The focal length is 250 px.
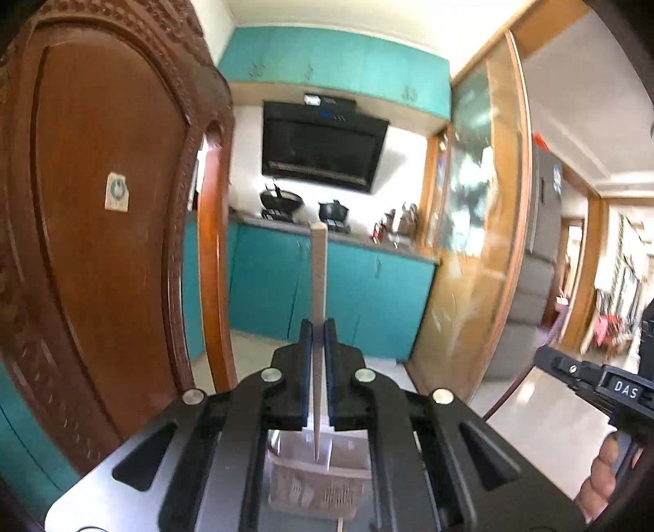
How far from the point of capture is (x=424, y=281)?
1.54 m

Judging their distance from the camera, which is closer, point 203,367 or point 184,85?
point 184,85

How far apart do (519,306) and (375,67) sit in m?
2.03

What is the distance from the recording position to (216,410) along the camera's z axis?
2.60 inches

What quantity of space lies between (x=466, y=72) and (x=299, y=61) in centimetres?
123.0

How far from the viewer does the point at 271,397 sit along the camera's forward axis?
2.83 inches

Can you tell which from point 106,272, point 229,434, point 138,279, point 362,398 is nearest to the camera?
point 229,434

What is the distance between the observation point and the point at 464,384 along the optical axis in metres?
0.92

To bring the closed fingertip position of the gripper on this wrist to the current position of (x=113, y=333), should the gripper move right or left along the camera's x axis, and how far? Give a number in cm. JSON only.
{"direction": "left", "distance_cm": 13.2}

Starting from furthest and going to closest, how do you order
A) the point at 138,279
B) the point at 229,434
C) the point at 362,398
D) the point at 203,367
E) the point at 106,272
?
the point at 203,367 > the point at 138,279 > the point at 106,272 > the point at 362,398 > the point at 229,434

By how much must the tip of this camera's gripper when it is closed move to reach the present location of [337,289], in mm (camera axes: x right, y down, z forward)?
(131, 122, 1432)

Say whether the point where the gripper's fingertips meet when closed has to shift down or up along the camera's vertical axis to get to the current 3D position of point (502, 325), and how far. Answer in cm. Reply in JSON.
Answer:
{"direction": "down", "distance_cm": 21.6}

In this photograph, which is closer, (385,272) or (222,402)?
(222,402)

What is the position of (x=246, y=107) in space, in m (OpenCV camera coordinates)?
(-0.628, -1.402, 1.881)

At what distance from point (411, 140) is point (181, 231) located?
7.313ft

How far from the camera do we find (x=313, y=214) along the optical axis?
1.99 metres

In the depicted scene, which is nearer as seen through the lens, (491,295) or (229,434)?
(229,434)

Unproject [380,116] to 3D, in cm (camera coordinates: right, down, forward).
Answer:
(52.0, -119.4, 173.7)

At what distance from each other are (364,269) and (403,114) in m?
1.23

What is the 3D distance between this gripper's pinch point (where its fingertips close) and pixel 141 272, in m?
0.14

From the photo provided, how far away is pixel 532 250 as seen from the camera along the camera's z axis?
1.30m

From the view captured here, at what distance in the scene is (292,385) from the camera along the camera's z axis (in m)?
0.08

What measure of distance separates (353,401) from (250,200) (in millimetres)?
2075

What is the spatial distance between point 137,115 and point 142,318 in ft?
0.50

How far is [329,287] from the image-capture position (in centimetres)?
156.4

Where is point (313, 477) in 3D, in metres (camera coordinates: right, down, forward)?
(-0.004, 0.256, 0.222)

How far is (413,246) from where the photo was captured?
76.44 inches
